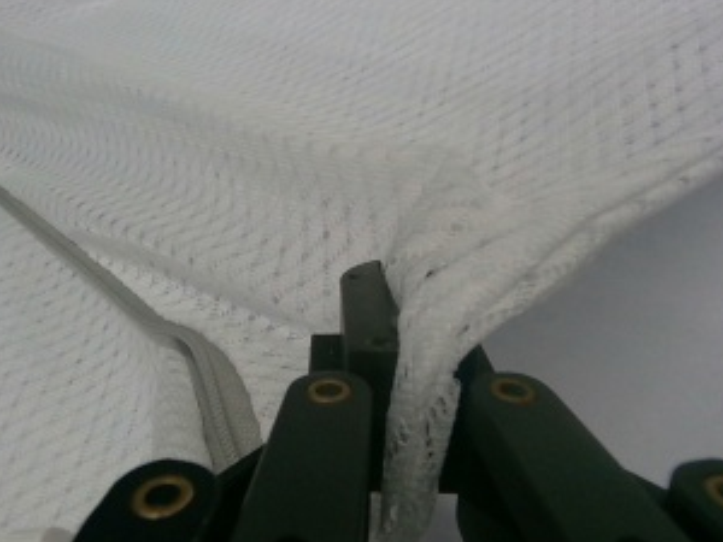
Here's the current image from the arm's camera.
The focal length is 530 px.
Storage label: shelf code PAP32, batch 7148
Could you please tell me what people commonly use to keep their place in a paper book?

A bookmark

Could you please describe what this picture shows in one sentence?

A dark gripper is pinching a fold of white mesh fabric that has a grey zipper-like strip running along it on the left.

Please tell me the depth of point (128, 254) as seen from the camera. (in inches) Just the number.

7.3

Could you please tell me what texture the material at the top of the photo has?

Mesh with small holes

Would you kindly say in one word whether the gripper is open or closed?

Closed

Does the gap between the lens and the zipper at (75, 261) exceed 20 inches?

no

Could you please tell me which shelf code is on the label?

The shelf code is PAP32.

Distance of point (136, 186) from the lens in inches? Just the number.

7.9

